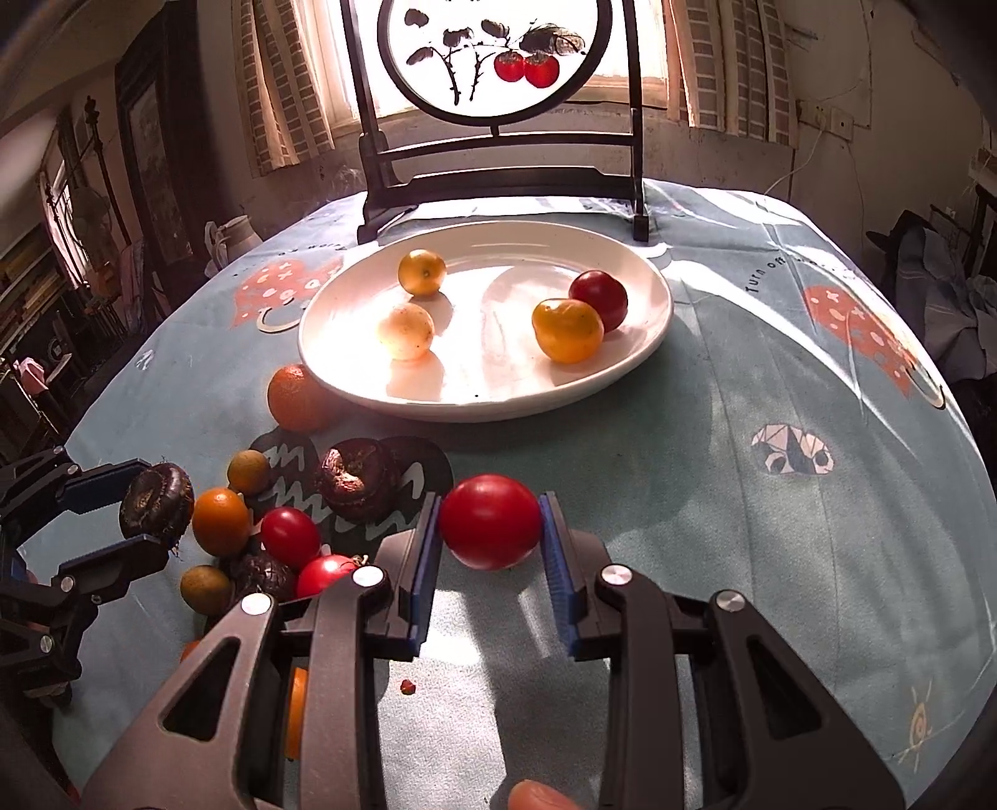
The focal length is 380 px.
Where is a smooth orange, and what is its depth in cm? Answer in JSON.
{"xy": [566, 324], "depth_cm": 19.9}
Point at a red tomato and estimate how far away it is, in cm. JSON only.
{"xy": [490, 524], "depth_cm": 10.4}
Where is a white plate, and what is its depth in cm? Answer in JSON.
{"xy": [486, 369], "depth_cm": 22.5}
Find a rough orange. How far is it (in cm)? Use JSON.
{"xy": [299, 403], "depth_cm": 20.0}
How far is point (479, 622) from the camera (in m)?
0.13
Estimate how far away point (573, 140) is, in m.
0.36
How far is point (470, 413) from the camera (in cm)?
16.5
